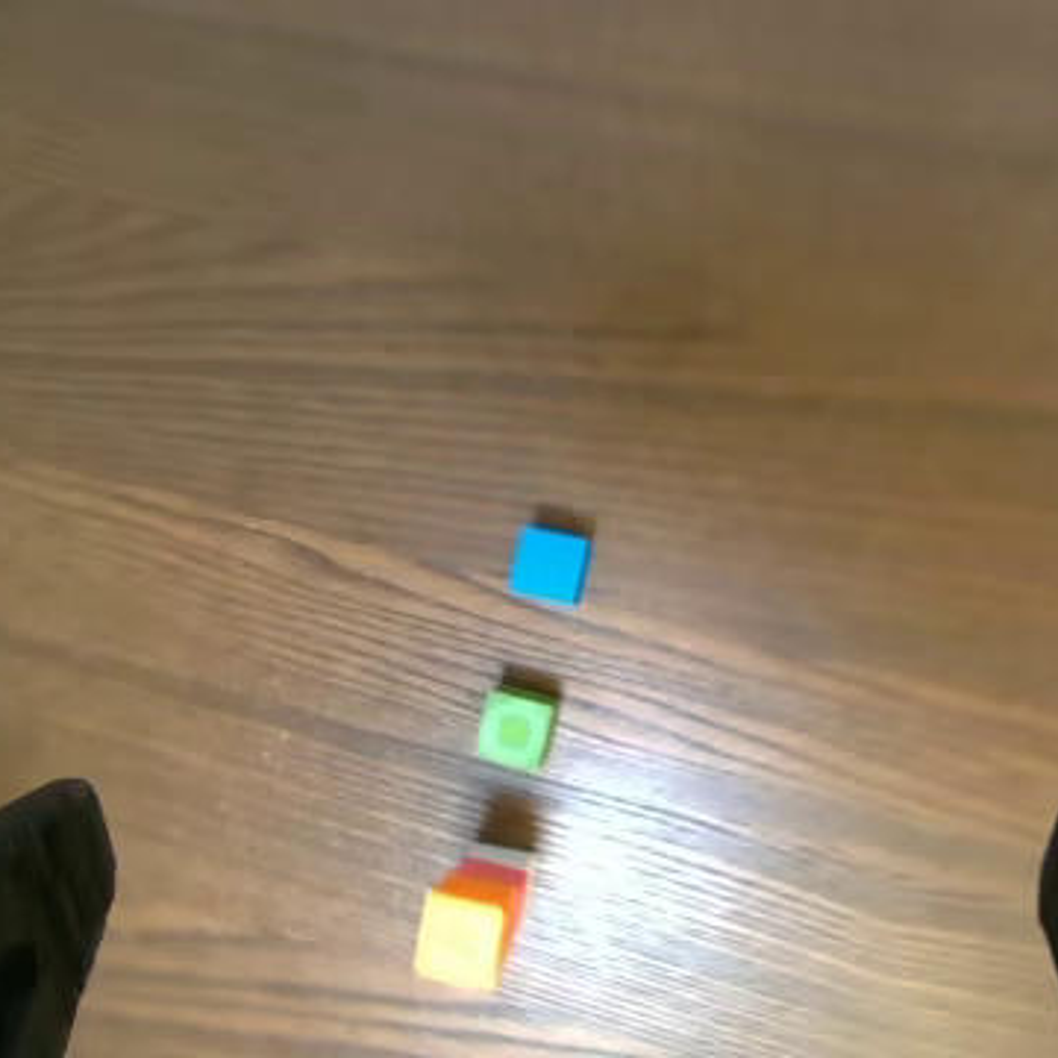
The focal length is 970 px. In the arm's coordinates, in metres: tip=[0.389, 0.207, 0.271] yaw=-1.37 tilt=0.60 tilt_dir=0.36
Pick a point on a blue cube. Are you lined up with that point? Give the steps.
Blue cube: pixel (551, 565)
Spot straight below the gripper: (652, 690)
Error right in the picture ≈ -0.038 m
Error up in the picture ≈ 0.047 m
Picture right, in the arm's axes = (cos(yaw), sin(yaw)) = (cos(-1.37), sin(-1.37)) = (0.199, -0.980)
Picture up, in the arm's axes = (-sin(yaw), cos(yaw)) = (0.980, 0.199)
Move = error right * picture right + error up * picture up = -0.038 * (0.199, -0.980) + 0.047 * (0.980, 0.199) = (0.038, 0.047) m
Goal = tip + move = (0.389, 0.207) + (0.038, 0.047) = (0.427, 0.254) m
Distance to move = sqrt(0.038^2 + 0.047^2) = 0.060 m
Lined up (within 0.02 m)? 0.060 >= 0.02, so no
